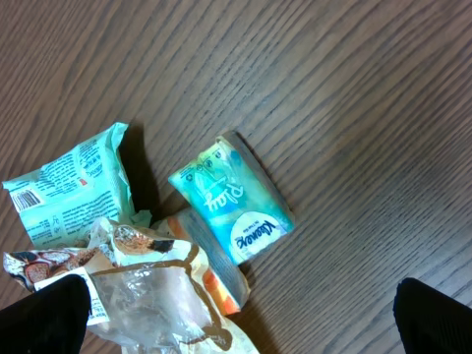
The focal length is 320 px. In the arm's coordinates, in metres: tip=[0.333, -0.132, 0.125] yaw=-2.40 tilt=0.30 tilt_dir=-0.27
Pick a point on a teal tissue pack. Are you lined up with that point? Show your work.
Teal tissue pack: pixel (231, 212)
Spot straight below the gripper: (272, 204)
Offset right in the picture ≈ -0.026 m
Offset up in the picture ≈ -0.006 m
Picture right, in the arm's axes = (cos(yaw), sin(yaw)) = (cos(-2.40), sin(-2.40)) = (-0.737, -0.675)
Picture up, in the arm's axes = (-sin(yaw), cos(yaw)) = (0.675, -0.737)
Move = offset right × picture right + offset up × picture up = -0.026 × (-0.737, -0.675) + (-0.006) × (0.675, -0.737) = (0.015, 0.022) m
New position = tip + move = (0.333, -0.132) + (0.015, 0.022) = (0.348, -0.110) m
Distance to move = √(0.015² + 0.022²) = 0.027 m
Lined up (within 0.02 m)? 0.027 ≥ 0.02, so no
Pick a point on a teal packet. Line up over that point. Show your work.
Teal packet: pixel (65, 187)
Spot straight below the gripper: (272, 204)
Offset right in the picture ≈ -0.150 m
Offset up in the picture ≈ 0.004 m
Picture right, in the arm's axes = (cos(yaw), sin(yaw)) = (cos(-2.40), sin(-2.40)) = (-0.737, -0.675)
Picture up, in the arm's axes = (-sin(yaw), cos(yaw)) = (0.675, -0.737)
Move = offset right × picture right + offset up × picture up = -0.150 × (-0.737, -0.675) + 0.004 × (0.675, -0.737) = (0.113, 0.098) m
New position = tip + move = (0.333, -0.132) + (0.113, 0.098) = (0.446, -0.034) m
Distance to move = √(0.113² + 0.098²) = 0.150 m
Lined up before the move (within 0.02 m)? 0.150 ≥ 0.02, so no
